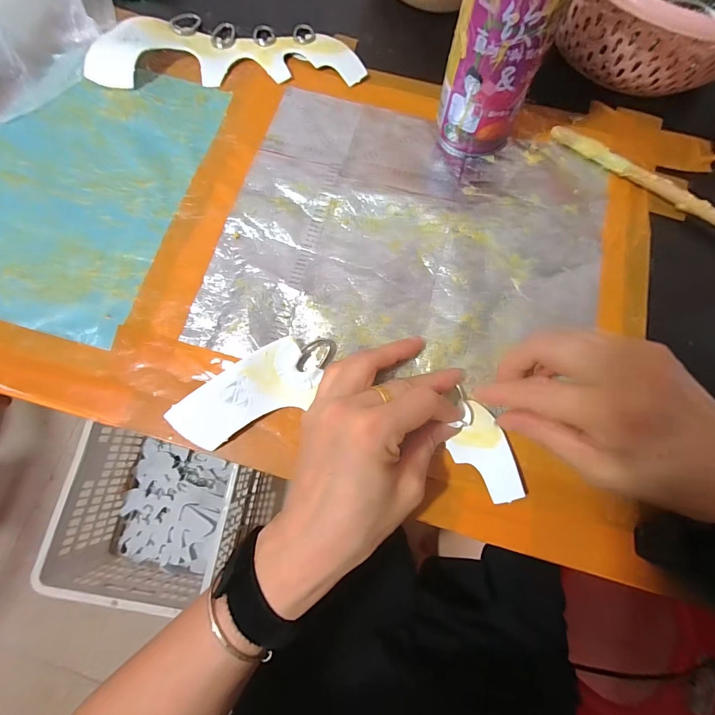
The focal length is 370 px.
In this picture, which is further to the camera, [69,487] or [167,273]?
[69,487]

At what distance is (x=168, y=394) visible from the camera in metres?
0.26

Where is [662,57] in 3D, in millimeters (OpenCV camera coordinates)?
(233, -230, 276)

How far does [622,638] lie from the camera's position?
2.794ft

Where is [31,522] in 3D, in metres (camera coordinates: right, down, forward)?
(-0.792, 0.401, 0.921)

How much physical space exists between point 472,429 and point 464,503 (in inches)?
1.90

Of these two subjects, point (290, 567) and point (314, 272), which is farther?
point (314, 272)

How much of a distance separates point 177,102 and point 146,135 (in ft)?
0.13

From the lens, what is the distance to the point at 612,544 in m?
0.23

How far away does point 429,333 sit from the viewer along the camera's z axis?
267 millimetres

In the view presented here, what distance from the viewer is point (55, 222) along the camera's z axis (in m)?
0.28

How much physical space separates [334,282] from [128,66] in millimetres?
251

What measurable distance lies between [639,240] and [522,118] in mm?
143

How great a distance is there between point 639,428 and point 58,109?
1.541 ft

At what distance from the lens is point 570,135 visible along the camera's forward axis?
30.3cm

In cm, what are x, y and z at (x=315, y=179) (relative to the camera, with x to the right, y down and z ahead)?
(-3.3, -14.2, 29.3)

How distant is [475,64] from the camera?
0.798ft

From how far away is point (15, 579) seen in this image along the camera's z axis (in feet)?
2.88

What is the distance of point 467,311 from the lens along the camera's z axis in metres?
0.27

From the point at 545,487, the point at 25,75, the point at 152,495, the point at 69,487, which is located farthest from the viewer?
the point at 152,495

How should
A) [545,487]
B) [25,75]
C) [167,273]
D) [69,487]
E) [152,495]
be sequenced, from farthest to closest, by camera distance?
[152,495] > [69,487] > [25,75] > [167,273] > [545,487]

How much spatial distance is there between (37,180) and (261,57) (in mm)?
209

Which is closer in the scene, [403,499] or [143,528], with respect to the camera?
[403,499]
